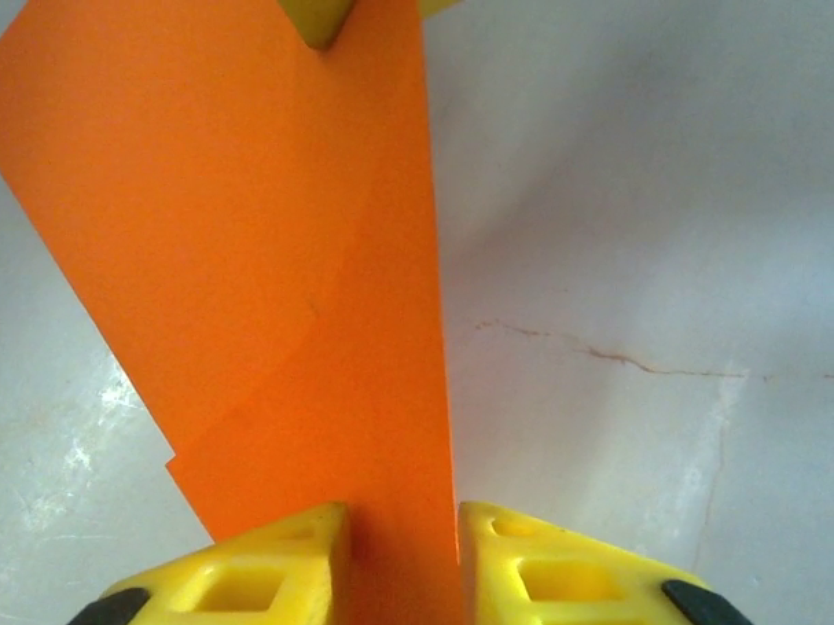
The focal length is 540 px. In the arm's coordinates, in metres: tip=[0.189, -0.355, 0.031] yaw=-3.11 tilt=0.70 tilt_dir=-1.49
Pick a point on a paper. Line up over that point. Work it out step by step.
Paper: pixel (300, 275)
Spot straight below the gripper: (405, 526)
Offset right in the image ≈ -0.021 m
Offset up in the image ≈ 0.050 m
Image right, in the arm's axes = (cos(yaw), sin(yaw)) = (cos(-3.11), sin(-3.11)) = (-1.000, -0.032)
Image up, in the arm's axes = (-sin(yaw), cos(yaw)) = (0.032, -1.000)
Move = offset right * image right + offset up * image up = -0.021 * (-1.000, -0.032) + 0.050 * (0.032, -1.000) = (0.023, -0.049) m
New position = tip + move = (0.189, -0.355) + (0.023, -0.049) = (0.212, -0.404) m
Length of the move = sqrt(0.023^2 + (-0.049)^2) = 0.054 m
Lined up to begin with (within 0.02 m)? 0.054 >= 0.02, so no
